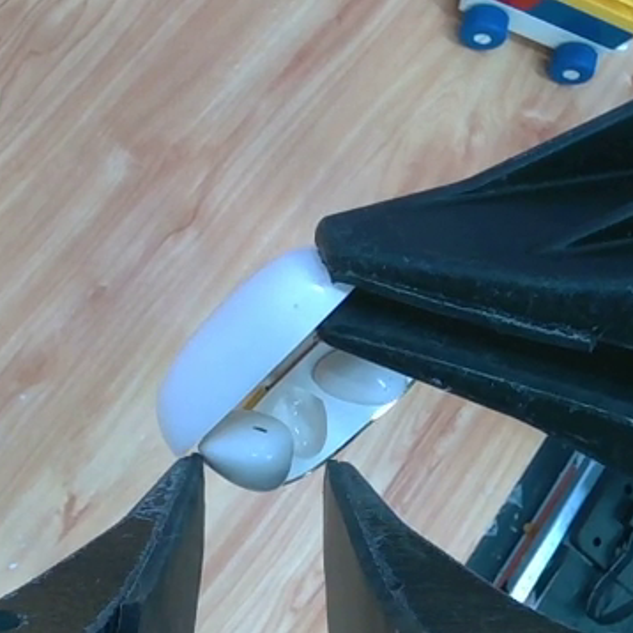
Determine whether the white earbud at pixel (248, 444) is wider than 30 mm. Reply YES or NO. NO
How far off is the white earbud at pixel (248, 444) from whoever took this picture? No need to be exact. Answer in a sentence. The z-distance from the camera to the white earbud at pixel (248, 444) is 145 mm.
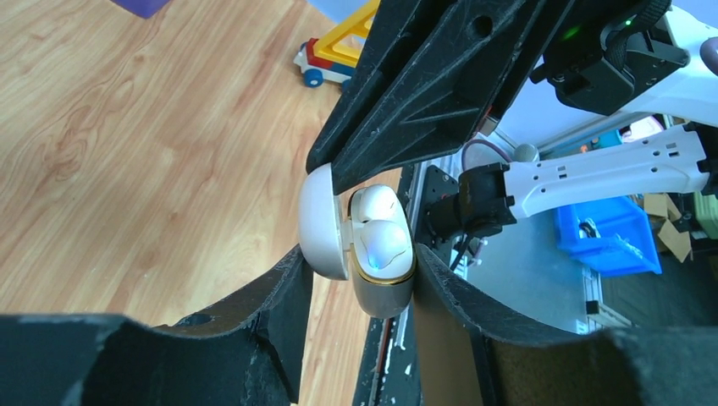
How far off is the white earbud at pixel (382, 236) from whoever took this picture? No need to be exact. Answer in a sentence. The z-distance from the camera to the white earbud at pixel (382, 236) is 125 mm.
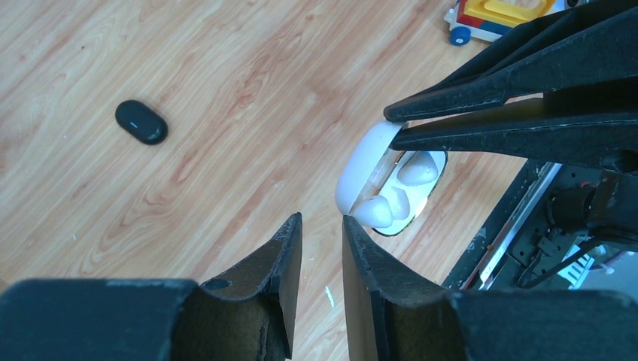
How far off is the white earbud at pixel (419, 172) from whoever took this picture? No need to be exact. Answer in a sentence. The z-distance from the camera to the white earbud at pixel (419, 172) is 150 mm.
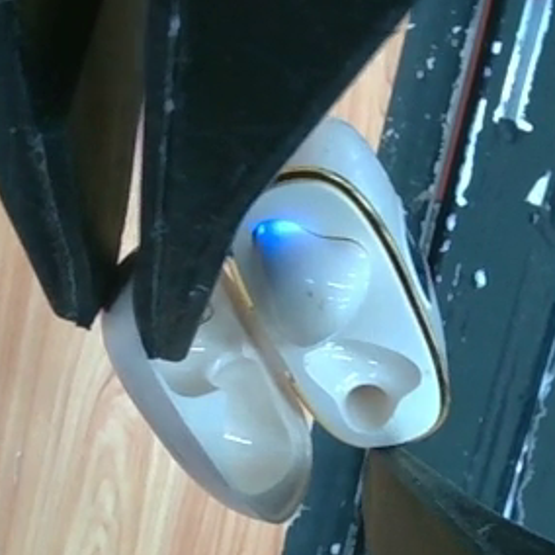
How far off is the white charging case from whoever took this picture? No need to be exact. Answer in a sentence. The z-distance from the camera to the white charging case is 120 mm.
